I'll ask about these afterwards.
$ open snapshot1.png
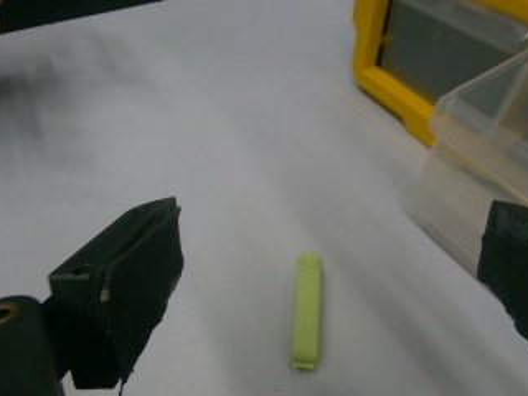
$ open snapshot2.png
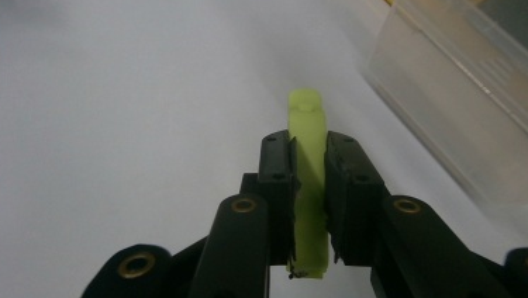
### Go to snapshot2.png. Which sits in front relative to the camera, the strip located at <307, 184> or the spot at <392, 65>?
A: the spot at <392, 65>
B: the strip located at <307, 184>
B

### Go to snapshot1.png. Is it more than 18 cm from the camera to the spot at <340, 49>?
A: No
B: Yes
B

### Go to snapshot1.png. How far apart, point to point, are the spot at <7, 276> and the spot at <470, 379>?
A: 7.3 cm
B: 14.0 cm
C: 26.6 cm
C

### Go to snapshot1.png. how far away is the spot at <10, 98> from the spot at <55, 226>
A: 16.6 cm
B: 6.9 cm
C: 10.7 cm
A

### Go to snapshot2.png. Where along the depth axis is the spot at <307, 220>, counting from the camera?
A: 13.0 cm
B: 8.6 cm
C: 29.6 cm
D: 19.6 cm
B

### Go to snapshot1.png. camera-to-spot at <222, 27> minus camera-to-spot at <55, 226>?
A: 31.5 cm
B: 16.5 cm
B

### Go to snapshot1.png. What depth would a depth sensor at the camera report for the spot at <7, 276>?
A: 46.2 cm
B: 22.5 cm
B

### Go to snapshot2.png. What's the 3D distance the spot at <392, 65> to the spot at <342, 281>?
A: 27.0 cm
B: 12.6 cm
B

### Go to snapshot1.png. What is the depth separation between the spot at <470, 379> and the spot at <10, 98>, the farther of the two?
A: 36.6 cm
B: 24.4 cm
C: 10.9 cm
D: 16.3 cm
D

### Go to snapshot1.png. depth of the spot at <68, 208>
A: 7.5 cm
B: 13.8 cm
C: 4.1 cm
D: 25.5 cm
D

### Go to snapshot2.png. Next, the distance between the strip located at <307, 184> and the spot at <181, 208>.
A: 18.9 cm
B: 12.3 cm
B

